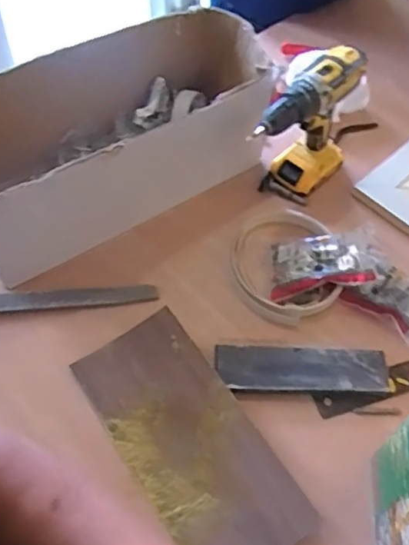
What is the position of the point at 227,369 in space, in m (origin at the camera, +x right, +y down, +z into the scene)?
(0.029, 0.122, 0.743)

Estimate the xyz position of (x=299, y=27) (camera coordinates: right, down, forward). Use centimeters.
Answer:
(18.9, -48.7, 117.8)

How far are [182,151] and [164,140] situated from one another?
0.057m

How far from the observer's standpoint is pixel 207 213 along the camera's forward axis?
3.030 feet

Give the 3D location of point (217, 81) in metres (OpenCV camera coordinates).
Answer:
(0.021, -0.295, 0.916)

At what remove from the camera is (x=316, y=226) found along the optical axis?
2.902 ft

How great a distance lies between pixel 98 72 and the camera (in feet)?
2.833

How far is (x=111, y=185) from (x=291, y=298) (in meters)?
0.283

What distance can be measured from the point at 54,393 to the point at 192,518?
0.733ft

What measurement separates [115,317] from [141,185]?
0.183 metres

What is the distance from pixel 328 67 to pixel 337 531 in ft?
1.909

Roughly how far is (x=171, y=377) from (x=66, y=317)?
169 millimetres

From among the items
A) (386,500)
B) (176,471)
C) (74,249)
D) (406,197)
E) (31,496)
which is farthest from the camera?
(406,197)

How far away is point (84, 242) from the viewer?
2.762 ft

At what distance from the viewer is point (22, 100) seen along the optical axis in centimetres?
83.6

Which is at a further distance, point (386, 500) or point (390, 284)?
point (390, 284)

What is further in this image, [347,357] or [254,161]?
[254,161]

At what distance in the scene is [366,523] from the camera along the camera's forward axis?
67.0 cm

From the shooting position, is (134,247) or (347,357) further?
(134,247)

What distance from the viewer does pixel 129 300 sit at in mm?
802

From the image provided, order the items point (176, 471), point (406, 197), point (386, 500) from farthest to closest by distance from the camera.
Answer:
point (406, 197) > point (176, 471) > point (386, 500)

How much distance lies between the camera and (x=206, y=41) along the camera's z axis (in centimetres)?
89.1

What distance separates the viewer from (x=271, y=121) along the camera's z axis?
0.742 metres
